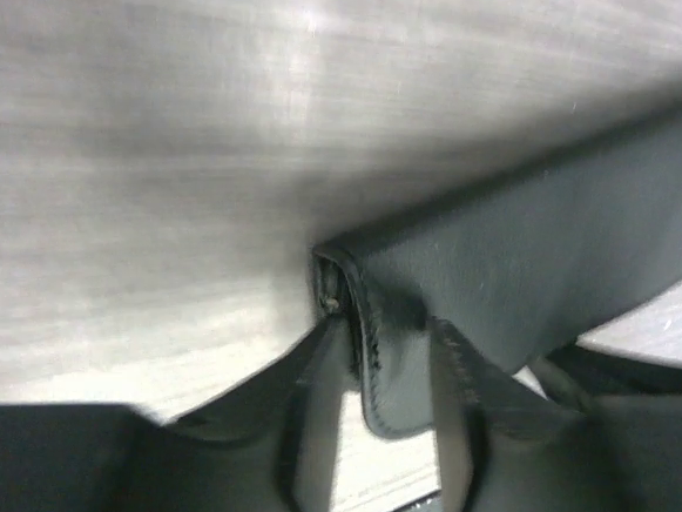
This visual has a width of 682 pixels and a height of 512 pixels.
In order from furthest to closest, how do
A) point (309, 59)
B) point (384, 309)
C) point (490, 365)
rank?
point (384, 309) → point (309, 59) → point (490, 365)

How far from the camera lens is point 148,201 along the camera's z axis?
5.10 inches

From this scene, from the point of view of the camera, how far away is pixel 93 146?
0.383 ft

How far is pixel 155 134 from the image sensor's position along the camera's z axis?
0.399ft

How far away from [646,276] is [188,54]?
0.235 m

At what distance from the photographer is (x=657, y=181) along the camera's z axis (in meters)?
0.206

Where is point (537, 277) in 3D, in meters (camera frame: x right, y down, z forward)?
(0.076, 0.008, 0.191)

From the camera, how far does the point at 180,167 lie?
0.421 feet

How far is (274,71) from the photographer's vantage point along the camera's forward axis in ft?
0.413

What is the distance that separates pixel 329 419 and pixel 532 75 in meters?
0.131

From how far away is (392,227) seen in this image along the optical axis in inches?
6.23

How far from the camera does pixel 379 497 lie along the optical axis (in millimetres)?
287

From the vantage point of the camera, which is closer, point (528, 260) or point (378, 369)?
point (378, 369)

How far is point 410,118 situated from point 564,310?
4.61 inches

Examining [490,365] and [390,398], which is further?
[390,398]

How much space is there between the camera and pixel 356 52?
0.435 feet

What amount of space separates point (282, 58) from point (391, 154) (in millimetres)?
46

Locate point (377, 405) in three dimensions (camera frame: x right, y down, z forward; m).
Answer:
(0.012, 0.050, 0.169)

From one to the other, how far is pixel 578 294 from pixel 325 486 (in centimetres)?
15.8

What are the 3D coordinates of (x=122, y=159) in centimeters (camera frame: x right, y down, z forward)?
(-4.9, -2.2, 12.1)

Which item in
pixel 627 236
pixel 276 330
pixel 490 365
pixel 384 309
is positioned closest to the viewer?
pixel 490 365

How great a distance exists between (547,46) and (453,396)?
0.132 m

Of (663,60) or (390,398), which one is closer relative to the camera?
(390,398)
